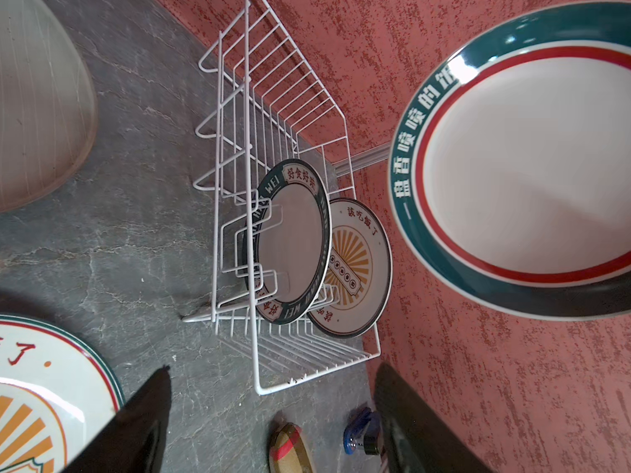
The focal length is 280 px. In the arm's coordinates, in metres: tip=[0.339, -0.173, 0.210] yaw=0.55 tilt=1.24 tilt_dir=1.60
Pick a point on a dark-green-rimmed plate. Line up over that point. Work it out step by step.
Dark-green-rimmed plate: at (292, 240)
Where the gripper would land: (43, 382)
Gap right in the image ≈ 0.175 m
Gap up in the image ≈ 0.138 m
Image right, in the arm's axes = (cos(yaw), sin(yaw)) = (cos(0.55), sin(0.55)) = (0.853, 0.523)
Image up, in the arm's axes = (-sin(yaw), cos(yaw)) = (-0.523, 0.853)
Move = gap right · image right + gap up · image up = 0.175 · (0.853, 0.523) + 0.138 · (-0.523, 0.853) = (0.077, 0.209) m
Goal = tip + move = (0.339, -0.173) + (0.077, 0.209) = (0.416, 0.036) m
Distance to move = √(0.077² + 0.209²) = 0.223 m
Lined up before moving (within 0.02 m)? 0.223 ≥ 0.02, so no
